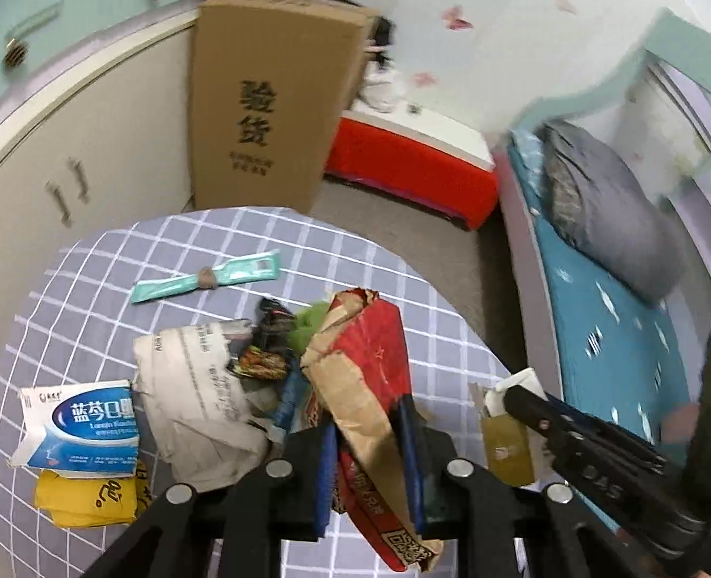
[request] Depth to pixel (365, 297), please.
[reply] 13.9 centimeters.
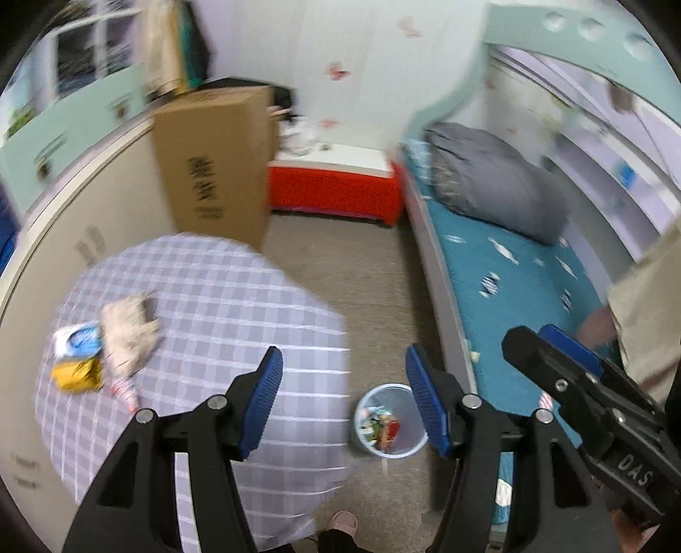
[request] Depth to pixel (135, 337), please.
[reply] 29.1 centimeters.
